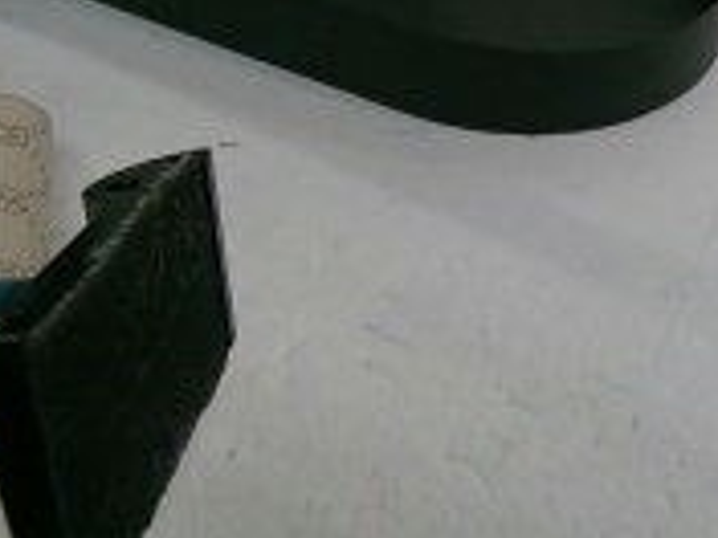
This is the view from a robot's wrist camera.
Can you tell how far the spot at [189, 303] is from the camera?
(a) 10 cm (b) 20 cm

(a)

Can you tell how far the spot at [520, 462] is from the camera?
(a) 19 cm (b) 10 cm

(a)

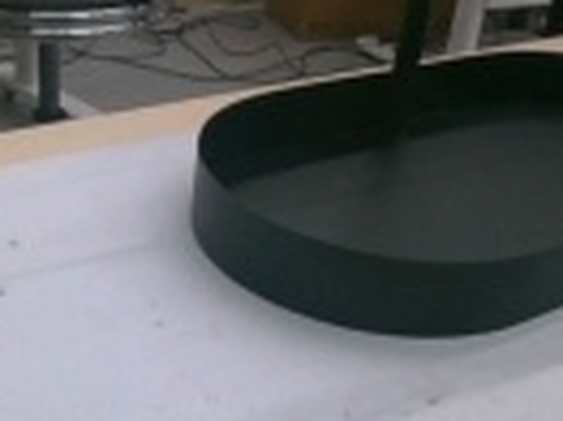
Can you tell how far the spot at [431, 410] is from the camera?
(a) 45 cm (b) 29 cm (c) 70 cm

(b)

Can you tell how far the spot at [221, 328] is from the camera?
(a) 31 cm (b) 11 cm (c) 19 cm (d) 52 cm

(a)

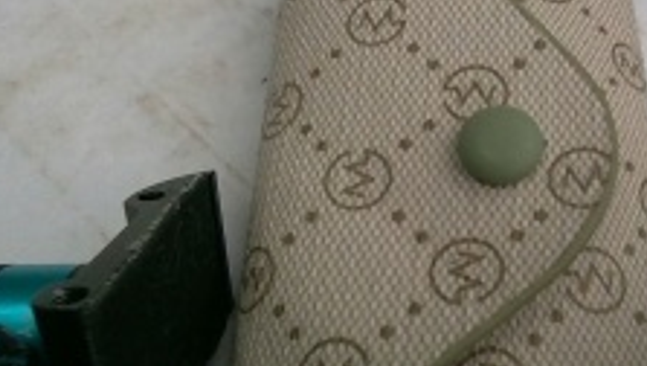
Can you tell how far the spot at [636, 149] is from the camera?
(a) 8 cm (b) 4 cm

(a)

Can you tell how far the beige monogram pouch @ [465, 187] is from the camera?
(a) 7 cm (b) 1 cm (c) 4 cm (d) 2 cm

(a)

